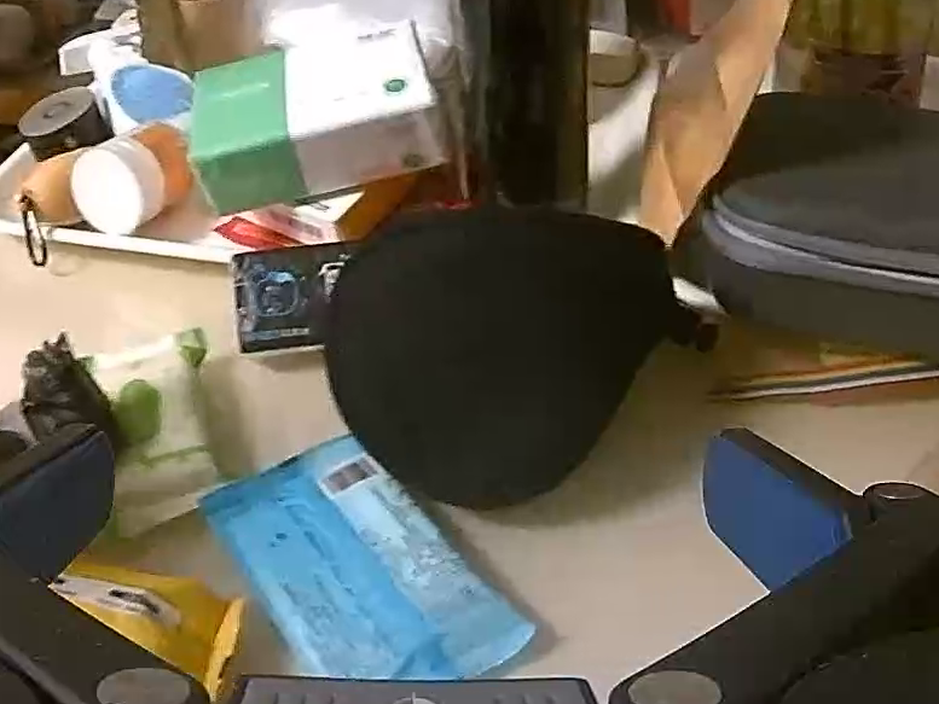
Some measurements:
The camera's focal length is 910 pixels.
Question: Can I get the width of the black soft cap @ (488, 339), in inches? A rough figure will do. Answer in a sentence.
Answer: The breadth of the black soft cap @ (488, 339) is about 4 in.

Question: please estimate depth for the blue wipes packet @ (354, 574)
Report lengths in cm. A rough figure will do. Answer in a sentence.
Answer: In camera coordinates, the blue wipes packet @ (354, 574) has a depth of 33 cm.

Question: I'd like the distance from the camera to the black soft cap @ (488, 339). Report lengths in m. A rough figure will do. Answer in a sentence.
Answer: In this image, the depth of the black soft cap @ (488, 339) is roughly 0.33 m.

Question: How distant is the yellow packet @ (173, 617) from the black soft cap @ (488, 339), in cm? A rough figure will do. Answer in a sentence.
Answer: The direct distance between the black soft cap @ (488, 339) and the yellow packet @ (173, 617) works out to 15 cm.

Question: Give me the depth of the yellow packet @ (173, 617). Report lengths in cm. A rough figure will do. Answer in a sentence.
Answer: The camera sees the yellow packet @ (173, 617) at a depth of 30 cm.

